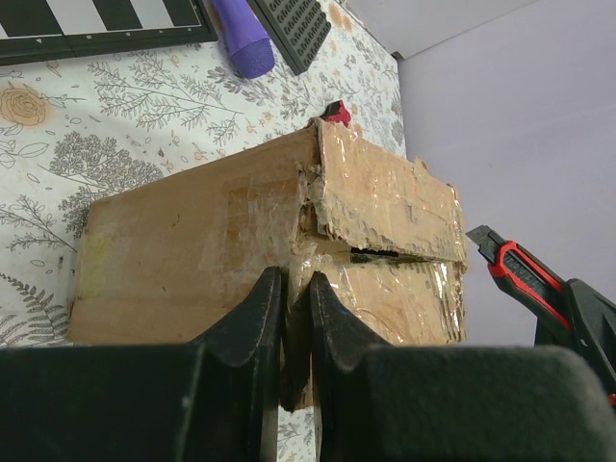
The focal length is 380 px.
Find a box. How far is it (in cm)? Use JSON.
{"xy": [174, 250], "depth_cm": 18.3}
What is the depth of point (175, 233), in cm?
18.6
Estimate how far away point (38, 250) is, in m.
0.26
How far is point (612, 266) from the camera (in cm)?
62.1
